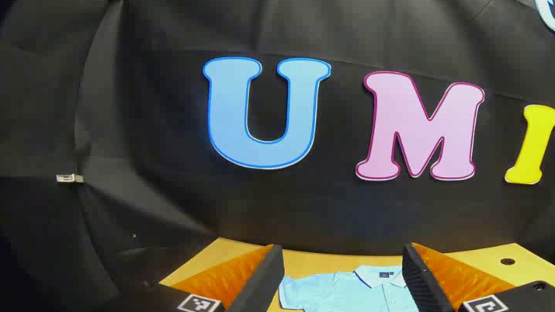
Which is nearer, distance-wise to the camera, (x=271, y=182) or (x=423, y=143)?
(x=423, y=143)

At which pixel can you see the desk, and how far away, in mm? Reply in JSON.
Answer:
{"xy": [532, 275], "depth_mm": 338}

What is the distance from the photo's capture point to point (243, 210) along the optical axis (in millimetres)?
721

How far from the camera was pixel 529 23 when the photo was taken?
0.368m

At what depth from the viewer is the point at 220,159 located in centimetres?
66.6

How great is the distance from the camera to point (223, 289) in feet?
0.334

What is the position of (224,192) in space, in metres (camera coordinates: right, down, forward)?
(-0.155, 0.118, 0.703)

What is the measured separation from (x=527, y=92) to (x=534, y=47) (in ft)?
0.637

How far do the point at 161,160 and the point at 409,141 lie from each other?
2.284ft

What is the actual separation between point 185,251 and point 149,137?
0.435m

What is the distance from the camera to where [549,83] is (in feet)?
1.273

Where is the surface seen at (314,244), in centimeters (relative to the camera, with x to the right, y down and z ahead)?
(9.8, 30.7, 72.4)

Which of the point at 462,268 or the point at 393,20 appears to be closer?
the point at 462,268

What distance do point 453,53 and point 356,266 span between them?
731 mm

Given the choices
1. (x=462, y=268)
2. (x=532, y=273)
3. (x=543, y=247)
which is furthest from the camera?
(x=543, y=247)

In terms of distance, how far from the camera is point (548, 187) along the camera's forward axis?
44.6 centimetres

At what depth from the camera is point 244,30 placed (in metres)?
0.578

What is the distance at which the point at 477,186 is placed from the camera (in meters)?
0.532
